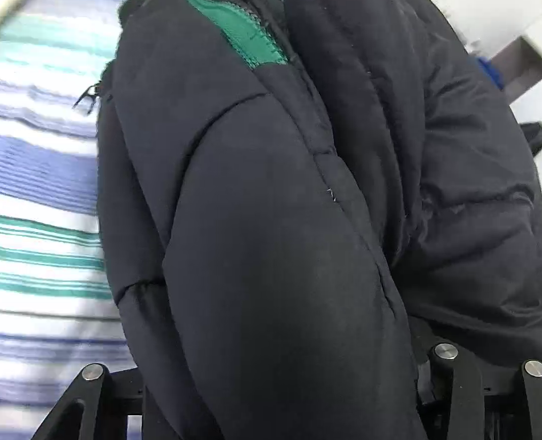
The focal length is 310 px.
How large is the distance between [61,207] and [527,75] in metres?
2.745

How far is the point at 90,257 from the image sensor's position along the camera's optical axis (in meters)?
0.200

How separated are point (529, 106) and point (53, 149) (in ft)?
8.242

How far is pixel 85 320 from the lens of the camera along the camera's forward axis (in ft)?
0.584

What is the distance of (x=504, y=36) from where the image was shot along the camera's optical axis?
1.574 meters

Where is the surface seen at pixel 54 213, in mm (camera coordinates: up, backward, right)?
(4, -196, -167)

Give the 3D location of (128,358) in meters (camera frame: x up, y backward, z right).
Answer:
(-0.093, -0.181, -0.099)

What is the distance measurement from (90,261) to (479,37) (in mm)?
2599

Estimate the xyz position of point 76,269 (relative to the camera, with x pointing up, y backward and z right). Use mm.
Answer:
(-36, -190, -140)

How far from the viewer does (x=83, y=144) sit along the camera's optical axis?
0.762 ft

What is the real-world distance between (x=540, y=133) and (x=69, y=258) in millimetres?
2154

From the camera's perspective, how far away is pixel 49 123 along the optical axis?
0.218m

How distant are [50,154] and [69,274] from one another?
103mm

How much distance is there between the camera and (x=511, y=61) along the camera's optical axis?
1.683 metres

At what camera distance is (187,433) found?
0.057 m

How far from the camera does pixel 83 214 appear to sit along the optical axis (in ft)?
0.688

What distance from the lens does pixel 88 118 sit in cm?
24.5
